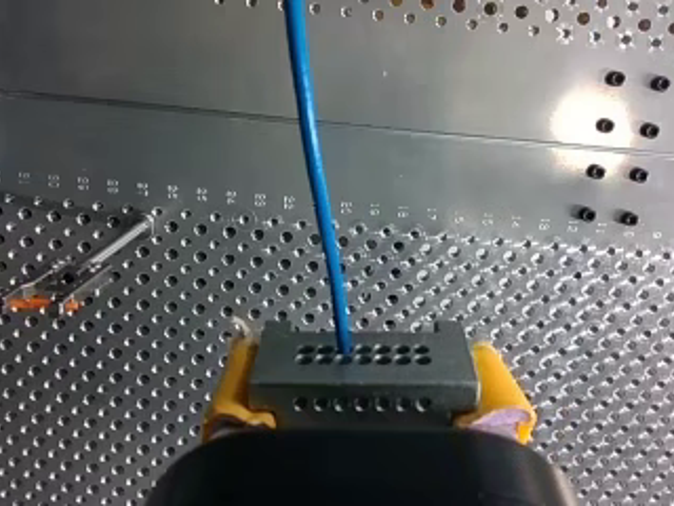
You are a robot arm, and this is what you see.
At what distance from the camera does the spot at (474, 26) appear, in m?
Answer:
0.408 m
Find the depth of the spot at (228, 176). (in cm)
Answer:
43.8 cm
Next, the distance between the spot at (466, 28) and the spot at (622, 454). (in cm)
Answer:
34.4 cm
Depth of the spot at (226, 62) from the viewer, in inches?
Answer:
16.4 in
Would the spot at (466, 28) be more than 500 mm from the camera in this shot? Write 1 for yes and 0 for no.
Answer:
0
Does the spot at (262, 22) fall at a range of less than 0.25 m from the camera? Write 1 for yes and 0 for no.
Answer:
0
